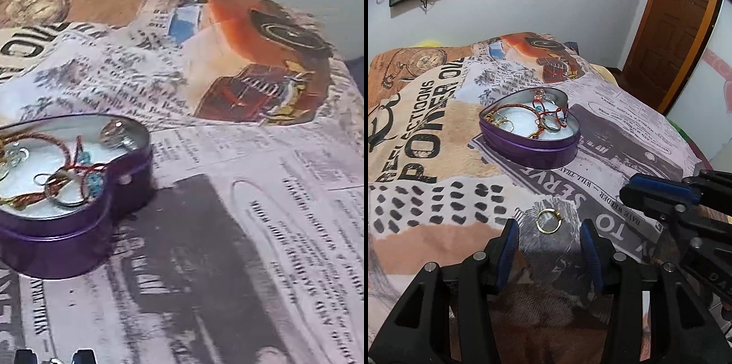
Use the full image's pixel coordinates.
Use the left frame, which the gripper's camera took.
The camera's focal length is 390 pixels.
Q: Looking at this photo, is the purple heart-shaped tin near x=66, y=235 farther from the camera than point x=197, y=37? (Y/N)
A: N
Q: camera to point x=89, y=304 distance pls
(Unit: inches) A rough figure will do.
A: 6 in
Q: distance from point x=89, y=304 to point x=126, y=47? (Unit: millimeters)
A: 275 mm
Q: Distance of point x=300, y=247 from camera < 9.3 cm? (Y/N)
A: N
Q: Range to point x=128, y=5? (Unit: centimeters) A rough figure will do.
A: 70 cm
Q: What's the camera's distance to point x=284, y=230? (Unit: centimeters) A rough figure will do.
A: 20 cm
